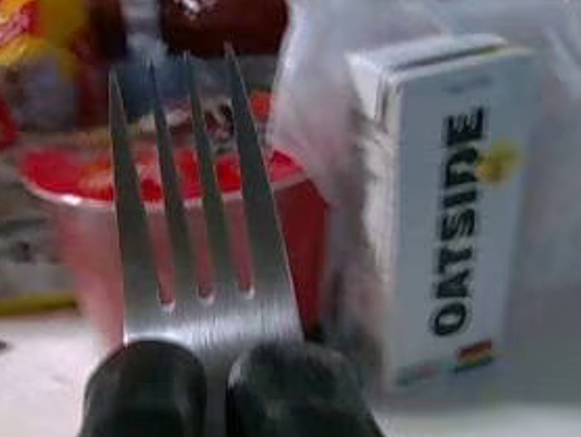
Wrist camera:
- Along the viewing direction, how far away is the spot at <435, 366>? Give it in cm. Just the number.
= 29.7
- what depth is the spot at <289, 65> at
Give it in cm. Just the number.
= 26.6
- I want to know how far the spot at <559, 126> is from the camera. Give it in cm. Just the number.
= 27.2
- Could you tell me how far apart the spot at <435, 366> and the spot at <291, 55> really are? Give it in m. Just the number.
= 0.117
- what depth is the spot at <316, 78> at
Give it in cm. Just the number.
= 26.4
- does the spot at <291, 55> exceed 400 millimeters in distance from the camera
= no
